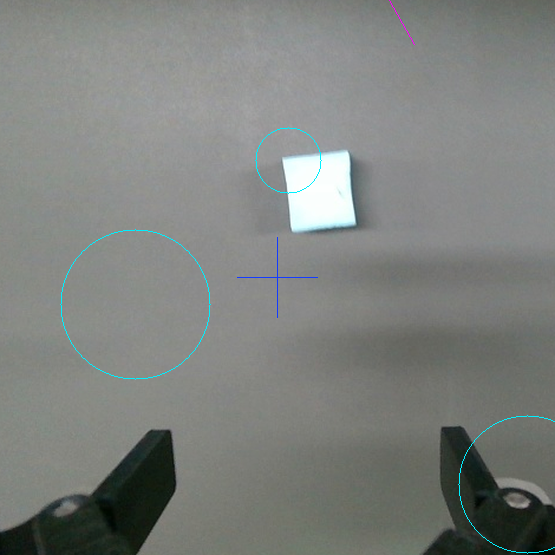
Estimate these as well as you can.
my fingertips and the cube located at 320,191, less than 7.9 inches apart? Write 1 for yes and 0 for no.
0
